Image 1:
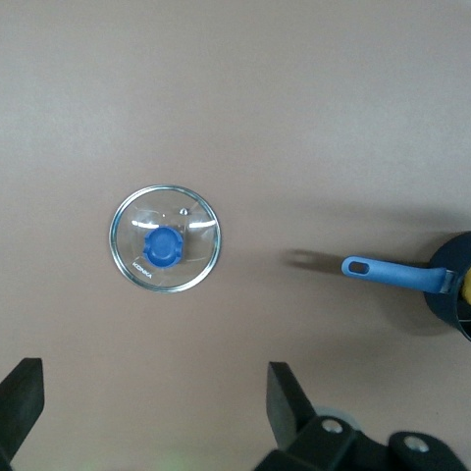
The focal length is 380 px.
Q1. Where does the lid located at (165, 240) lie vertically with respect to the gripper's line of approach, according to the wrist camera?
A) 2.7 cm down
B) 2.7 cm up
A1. B) 2.7 cm up

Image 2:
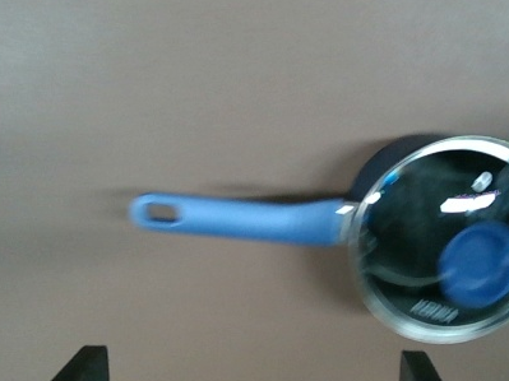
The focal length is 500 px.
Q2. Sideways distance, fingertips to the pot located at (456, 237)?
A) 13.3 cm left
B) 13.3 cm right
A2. B) 13.3 cm right

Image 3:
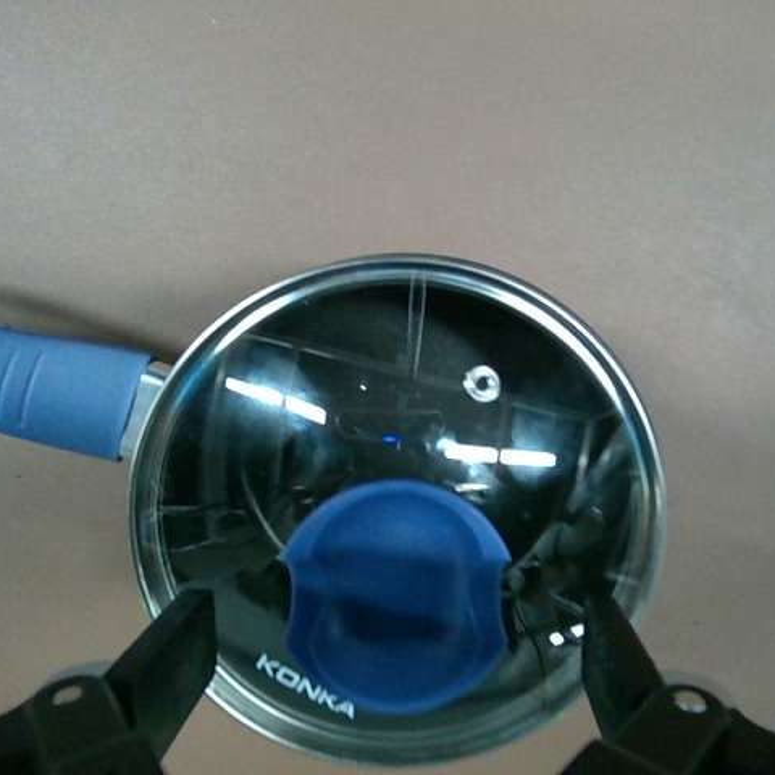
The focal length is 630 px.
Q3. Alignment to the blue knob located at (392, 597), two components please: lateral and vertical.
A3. 0.1 cm left; 1.1 cm up

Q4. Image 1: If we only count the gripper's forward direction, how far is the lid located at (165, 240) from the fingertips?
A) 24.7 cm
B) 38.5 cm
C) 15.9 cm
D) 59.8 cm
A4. B) 38.5 cm

